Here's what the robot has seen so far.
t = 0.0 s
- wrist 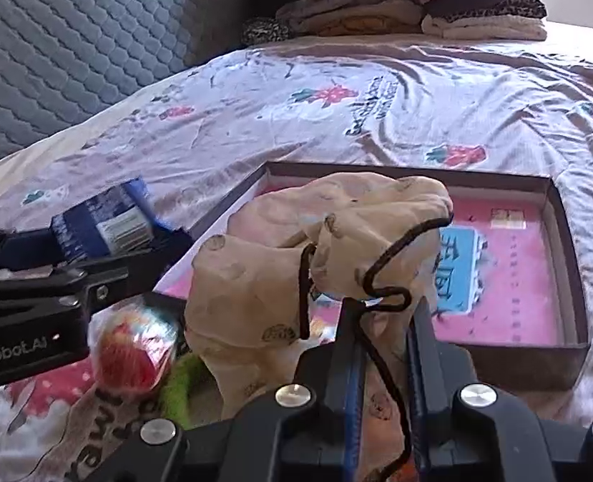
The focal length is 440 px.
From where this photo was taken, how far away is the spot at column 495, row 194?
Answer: 0.392 m
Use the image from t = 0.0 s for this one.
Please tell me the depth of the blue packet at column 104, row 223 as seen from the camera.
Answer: 0.194 m
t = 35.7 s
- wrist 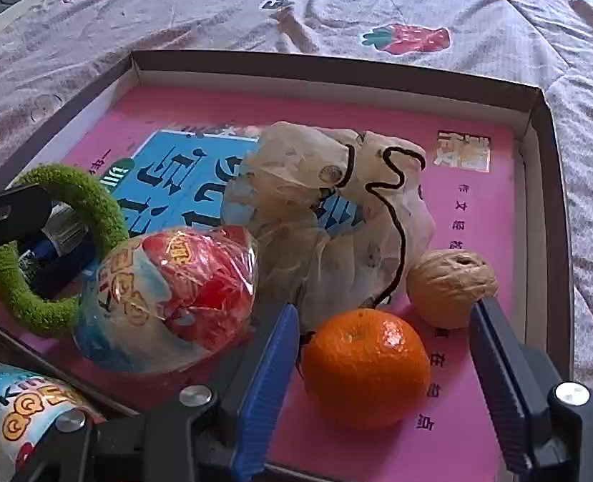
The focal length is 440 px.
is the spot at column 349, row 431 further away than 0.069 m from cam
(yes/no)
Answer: yes
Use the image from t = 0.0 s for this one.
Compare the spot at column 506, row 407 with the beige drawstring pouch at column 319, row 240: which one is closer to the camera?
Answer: the spot at column 506, row 407
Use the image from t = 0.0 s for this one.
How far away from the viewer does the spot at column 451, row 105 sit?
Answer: 0.617 m
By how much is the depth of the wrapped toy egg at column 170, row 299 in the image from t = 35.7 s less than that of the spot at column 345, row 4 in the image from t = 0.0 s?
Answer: 1.122 m
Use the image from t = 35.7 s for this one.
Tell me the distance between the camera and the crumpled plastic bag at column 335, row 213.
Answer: 0.173 m
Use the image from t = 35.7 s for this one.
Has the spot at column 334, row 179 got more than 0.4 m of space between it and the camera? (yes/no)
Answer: no
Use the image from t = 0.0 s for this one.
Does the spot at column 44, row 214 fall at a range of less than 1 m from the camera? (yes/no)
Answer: yes
